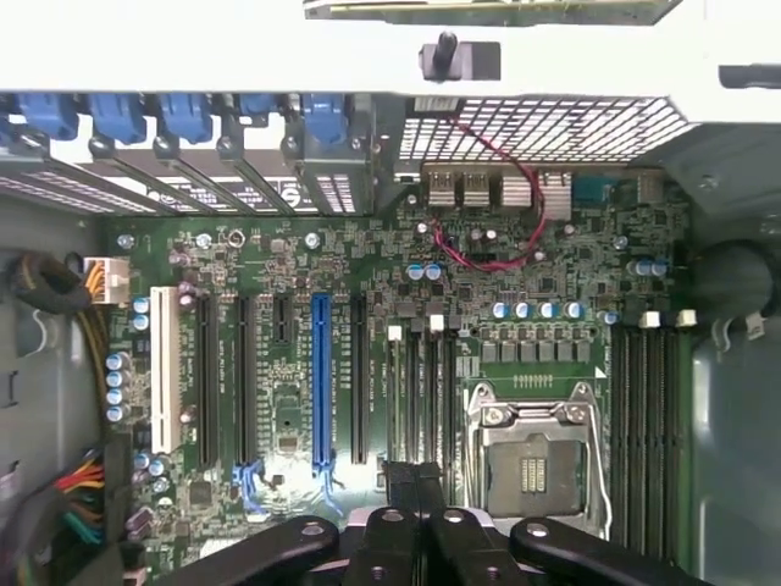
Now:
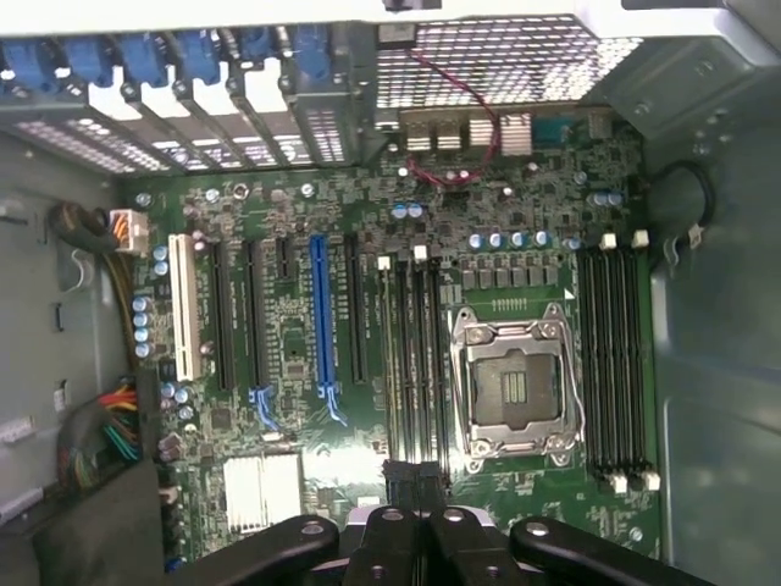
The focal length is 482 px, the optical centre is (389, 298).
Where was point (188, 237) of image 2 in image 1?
[173, 289]
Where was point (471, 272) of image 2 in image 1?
[492, 344]
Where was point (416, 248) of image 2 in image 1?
[433, 317]
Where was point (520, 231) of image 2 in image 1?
[550, 300]
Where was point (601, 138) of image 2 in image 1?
[648, 203]
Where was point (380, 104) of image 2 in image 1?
[401, 155]
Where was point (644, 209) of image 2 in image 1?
[690, 280]
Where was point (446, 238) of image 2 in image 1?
[465, 303]
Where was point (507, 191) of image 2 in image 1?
[538, 255]
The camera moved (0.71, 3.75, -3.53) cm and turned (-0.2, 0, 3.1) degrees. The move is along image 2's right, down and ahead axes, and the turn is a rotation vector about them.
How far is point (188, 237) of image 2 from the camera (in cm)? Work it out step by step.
Match in image 1: (173, 289)
Lens distortion: small
Without the rotation = (173, 289) rotated by (0.2, 0, -3.1) degrees = (173, 299)
Disparity in y = 299 - 237 = 62 px
Pixels from centre = 299 - 298 = 1 px
Depth = (focal length · move down - pixels from centre · move ahead) / disparity = (482 · 3.75 - 1 · (-3.53)) / 62 = (1807.5 - (-3.53)) / 62 = 1811.03 / 62 = 29.2 cm
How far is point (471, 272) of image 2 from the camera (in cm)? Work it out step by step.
Match in image 1: (492, 344)
Lens distortion: small
Without the rotation = (492, 344) rotated by (0.2, 0, -3.1) degrees = (494, 337)
Disparity in y = 337 - 272 = 65 px
Pixels from centre = 337 - 298 = 39 px
Depth = (focal length · move down - pixels from centre · move ahead) / disparity = (482 · 3.75 - 39 · (-3.53)) / 65 = (1807.5 - (-137.67)) / 65 = 1945.17 / 65 = 29.9 cm
